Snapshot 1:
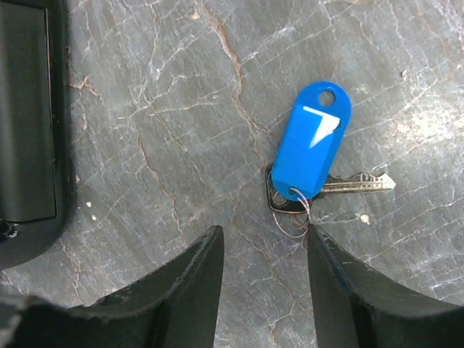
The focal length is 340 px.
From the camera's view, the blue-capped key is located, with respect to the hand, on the right.
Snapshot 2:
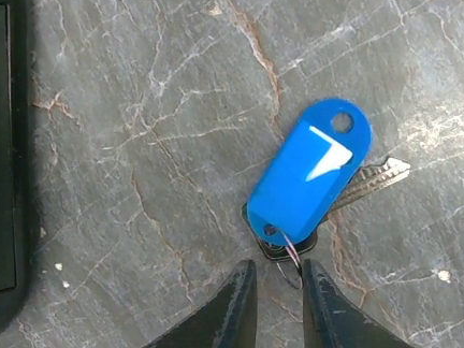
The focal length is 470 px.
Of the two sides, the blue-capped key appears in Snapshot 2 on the right.
